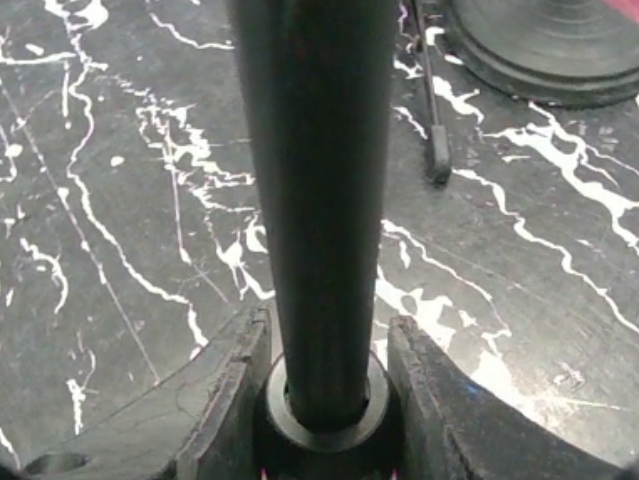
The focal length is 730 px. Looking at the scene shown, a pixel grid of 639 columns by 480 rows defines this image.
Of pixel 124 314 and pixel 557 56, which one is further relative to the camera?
pixel 557 56

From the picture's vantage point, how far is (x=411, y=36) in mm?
360

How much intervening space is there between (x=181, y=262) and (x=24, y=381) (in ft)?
0.242

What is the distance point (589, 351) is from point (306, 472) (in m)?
0.190

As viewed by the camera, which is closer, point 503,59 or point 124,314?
point 124,314

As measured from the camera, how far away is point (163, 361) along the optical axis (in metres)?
0.273

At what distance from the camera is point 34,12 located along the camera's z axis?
0.380 m

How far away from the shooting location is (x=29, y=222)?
1.018ft

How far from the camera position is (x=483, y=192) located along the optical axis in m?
0.308

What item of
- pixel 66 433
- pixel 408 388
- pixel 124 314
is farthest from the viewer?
pixel 124 314

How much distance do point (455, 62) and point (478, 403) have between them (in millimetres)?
280

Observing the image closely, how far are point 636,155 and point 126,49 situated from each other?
0.247 meters

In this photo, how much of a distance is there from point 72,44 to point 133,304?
0.155 meters

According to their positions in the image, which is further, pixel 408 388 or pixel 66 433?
pixel 66 433

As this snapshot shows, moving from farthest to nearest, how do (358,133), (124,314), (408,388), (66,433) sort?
(124,314) > (66,433) > (408,388) > (358,133)

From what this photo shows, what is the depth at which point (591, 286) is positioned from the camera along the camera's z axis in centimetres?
28.2

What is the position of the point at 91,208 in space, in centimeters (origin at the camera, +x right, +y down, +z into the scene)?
(-9.7, -1.3, 31.3)

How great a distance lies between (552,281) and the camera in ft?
0.932

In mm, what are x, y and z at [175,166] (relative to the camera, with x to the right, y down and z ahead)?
(-63, -32, 323)

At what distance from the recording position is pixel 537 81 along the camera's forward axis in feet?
1.069

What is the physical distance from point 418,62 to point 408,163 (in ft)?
0.204

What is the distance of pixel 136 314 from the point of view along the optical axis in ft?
0.933

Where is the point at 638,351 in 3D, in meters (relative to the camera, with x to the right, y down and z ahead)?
(0.119, 0.042, 0.267)
